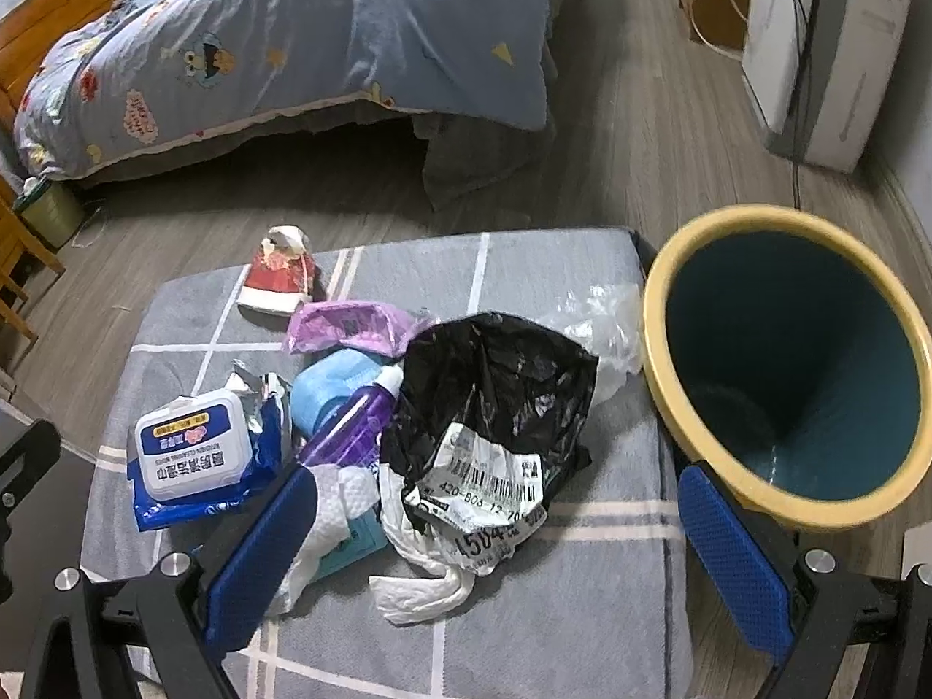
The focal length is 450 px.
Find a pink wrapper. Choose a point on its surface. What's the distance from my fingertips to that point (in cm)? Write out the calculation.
Where the fingertips would meet: at (500, 470), depth ≈ 12.9 cm
Pink wrapper: at (363, 325), depth ≈ 32.4 cm
Forward = object depth - fingertip depth = 32.4 - 12.9 = 19.5 cm
Right of the fingertips ≈ -10.0 cm
Down from the fingertips ≈ -5.3 cm
Distance = √(forward² + right² + down²) = √(19.5² + (-10.0)² + (-5.3)²) = 22.5 cm
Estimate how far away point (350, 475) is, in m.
0.24
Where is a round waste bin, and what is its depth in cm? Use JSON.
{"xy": [792, 367], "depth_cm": 41.4}
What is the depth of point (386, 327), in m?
0.31
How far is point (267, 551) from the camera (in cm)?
7.6
